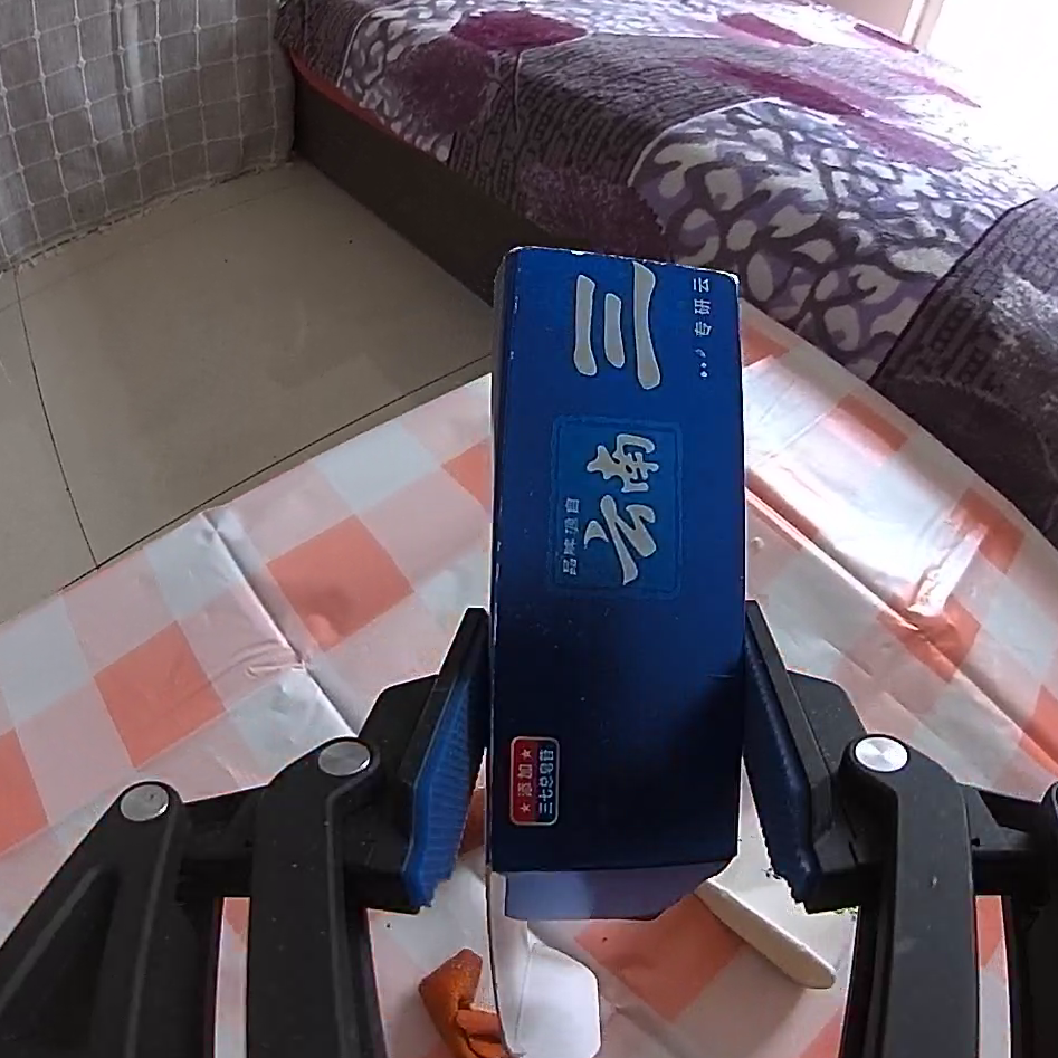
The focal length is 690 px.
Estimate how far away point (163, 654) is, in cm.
26.8
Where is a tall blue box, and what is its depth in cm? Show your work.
Pixel: (616, 598)
Edges: (492, 583), (742, 586)
Size in pixels = √((742 - 492)² + (586 - 583)²) = 250 px
Actual size ≈ 3.9 cm
Distance from the camera = focal length × actual size / size in pixels = 690 × 3.9 / 250 = 10.8 cm
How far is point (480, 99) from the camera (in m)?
0.705
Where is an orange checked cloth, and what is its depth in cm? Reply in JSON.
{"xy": [244, 638], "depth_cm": 28.4}
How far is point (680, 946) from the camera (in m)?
0.232
